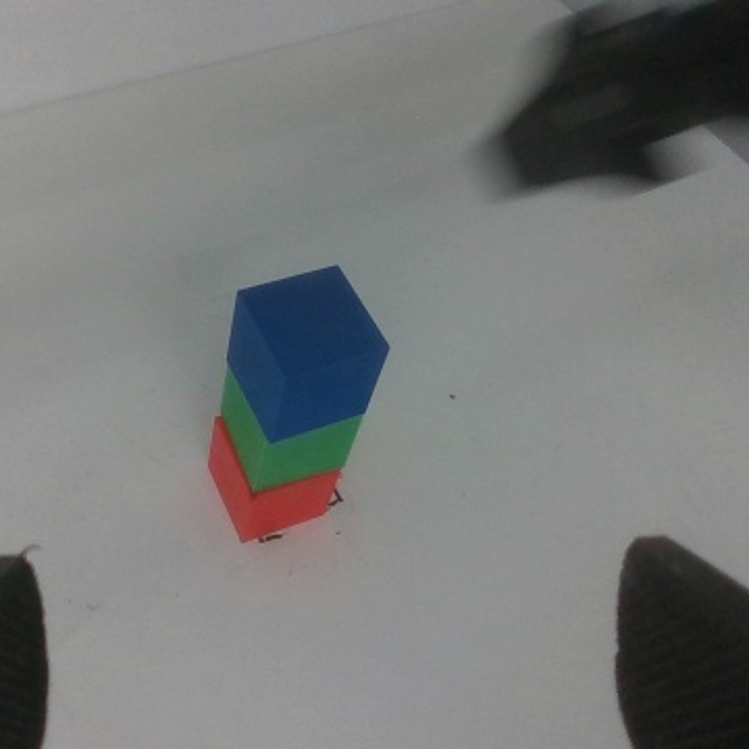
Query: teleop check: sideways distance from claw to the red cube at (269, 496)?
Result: 1.9 cm left
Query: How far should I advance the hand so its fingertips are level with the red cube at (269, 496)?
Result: roughly 30.2 cm
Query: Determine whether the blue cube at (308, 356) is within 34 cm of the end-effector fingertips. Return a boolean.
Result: true
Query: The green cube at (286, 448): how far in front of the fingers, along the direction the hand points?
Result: roughly 28.1 cm
